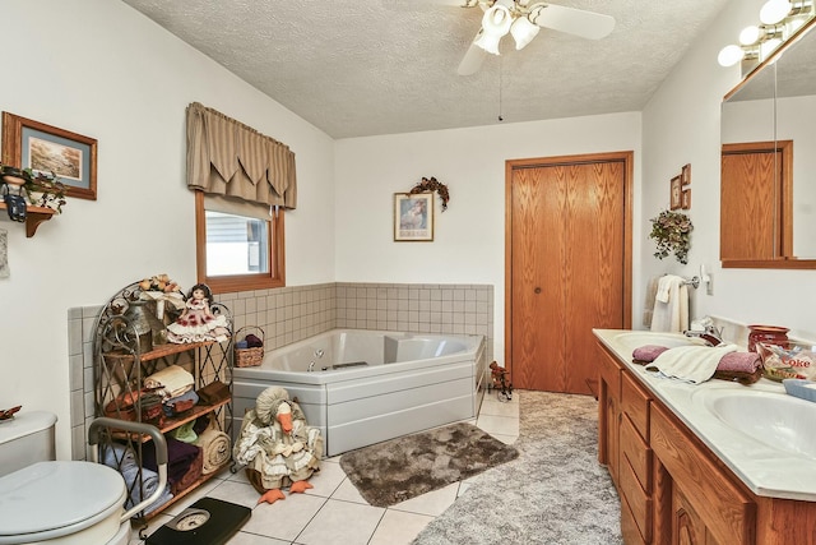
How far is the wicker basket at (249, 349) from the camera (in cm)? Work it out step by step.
Endpoints: (249, 325), (249, 367)
Actual size ≈ 27.5 cm
Size in the image = 367 - 325 = 42 px
Focal length ≈ 380 px
Depth = focal length * actual size / size in the image = 380 * 27.5 / 42 = 248.8 cm
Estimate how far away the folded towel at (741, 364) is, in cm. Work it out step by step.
Endpoints: (718, 362), (760, 365)
Actual size ≈ 13.9 cm
Size in the image = sqrt((760 - 718)^2 + (365 - 362)^2) = 42 px
Depth = focal length * actual size / size in the image = 380 * 13.9 / 42 = 125.8 cm
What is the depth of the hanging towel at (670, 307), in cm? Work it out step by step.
Endpoints: (673, 274), (669, 332)
Actual size ≈ 33.2 cm
Size in the image = sqrt((673 - 669)^2 + (332 - 274)^2) = 58 px
Depth = focal length * actual size / size in the image = 380 * 33.2 / 58 = 217.5 cm
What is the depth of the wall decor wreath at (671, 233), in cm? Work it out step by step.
Endpoints: (680, 211), (680, 263)
Actual size ≈ 31.2 cm
Size in the image = 263 - 211 = 52 px
Depth = focal length * actual size / size in the image = 380 * 31.2 / 52 = 228.0 cm
